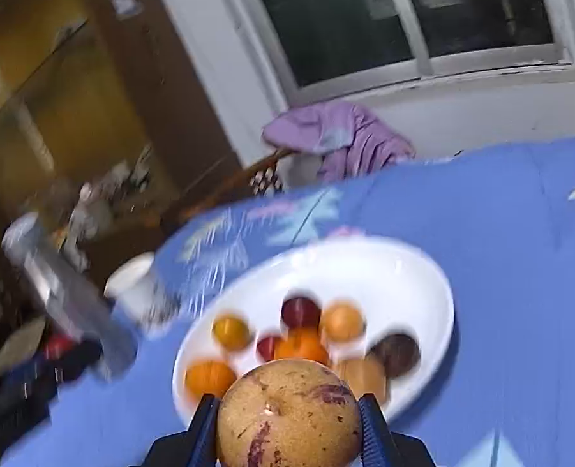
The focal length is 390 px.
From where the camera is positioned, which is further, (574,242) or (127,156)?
(127,156)

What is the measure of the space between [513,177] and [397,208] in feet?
0.560

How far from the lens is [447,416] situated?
0.775 feet

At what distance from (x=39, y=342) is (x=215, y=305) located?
1.525m

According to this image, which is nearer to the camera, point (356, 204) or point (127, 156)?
point (356, 204)

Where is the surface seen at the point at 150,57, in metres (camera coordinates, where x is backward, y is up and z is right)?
(-1.228, 0.635, -0.468)

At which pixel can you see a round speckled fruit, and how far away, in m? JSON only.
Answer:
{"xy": [288, 431], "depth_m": 0.093}

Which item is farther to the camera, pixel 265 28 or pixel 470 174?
pixel 265 28

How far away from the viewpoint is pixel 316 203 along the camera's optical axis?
0.608 m

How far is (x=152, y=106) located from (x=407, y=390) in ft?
4.064

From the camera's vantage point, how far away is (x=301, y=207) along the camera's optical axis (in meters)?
0.619

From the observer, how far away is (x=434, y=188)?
1.705ft

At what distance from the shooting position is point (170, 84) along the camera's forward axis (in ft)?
4.307

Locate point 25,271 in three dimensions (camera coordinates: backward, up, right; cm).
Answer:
(-37.0, -3.0, -29.4)

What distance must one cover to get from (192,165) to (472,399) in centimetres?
128.8

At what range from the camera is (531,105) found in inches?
43.53

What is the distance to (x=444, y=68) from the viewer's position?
127.0 centimetres

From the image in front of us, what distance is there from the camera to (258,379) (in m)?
0.106
